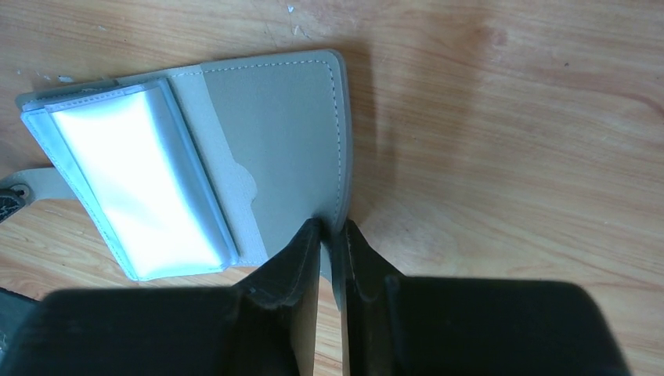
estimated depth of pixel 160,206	15.1 cm
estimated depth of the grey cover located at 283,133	13.5 cm
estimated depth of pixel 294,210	15.3 cm
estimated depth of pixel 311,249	10.9 cm
